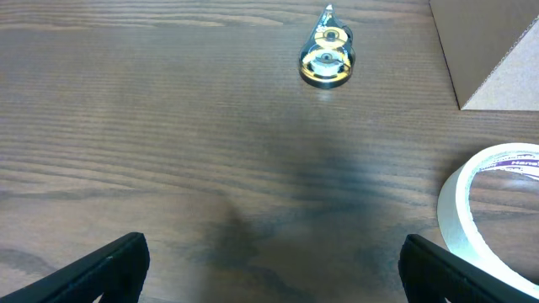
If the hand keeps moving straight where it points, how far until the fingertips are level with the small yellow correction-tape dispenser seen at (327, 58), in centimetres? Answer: 16.7 centimetres.
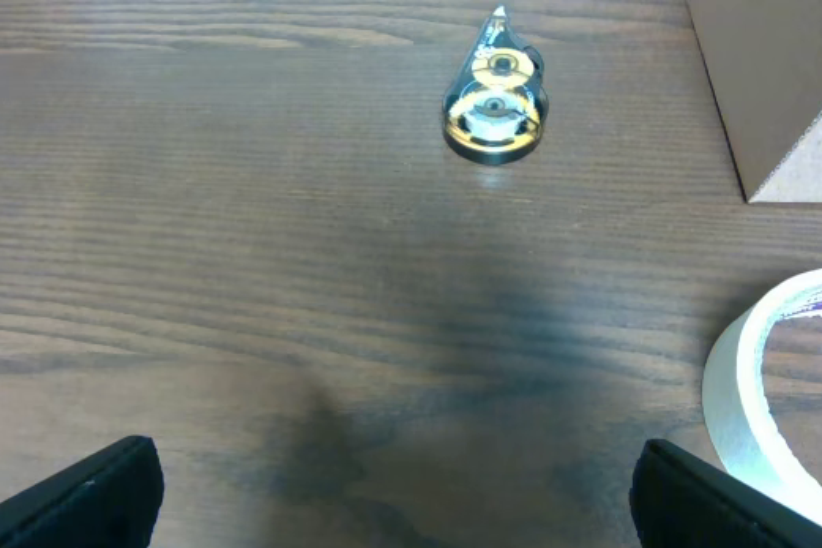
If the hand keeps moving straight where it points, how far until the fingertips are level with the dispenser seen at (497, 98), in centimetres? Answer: 17.0 centimetres.
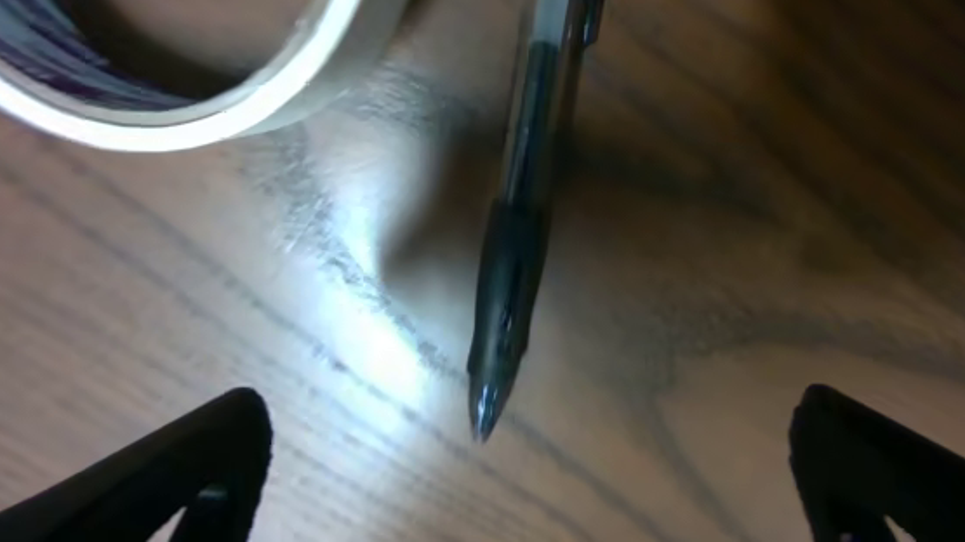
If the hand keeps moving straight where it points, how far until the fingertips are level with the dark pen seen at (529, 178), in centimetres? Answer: 3.5 centimetres.
